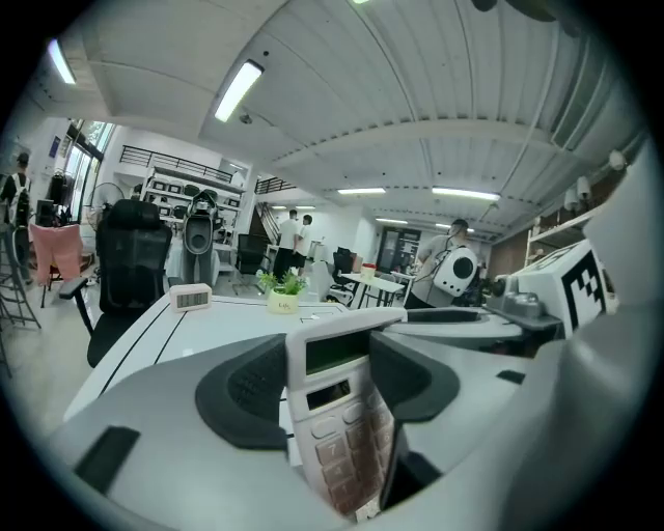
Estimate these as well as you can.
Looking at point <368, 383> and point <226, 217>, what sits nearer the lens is point <368, 383>.
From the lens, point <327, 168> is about 11.2 ft away.
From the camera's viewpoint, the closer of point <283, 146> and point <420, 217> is point <283, 146>.
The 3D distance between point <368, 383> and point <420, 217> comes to 19.1 ft.
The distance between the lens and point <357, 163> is 9.7 ft.
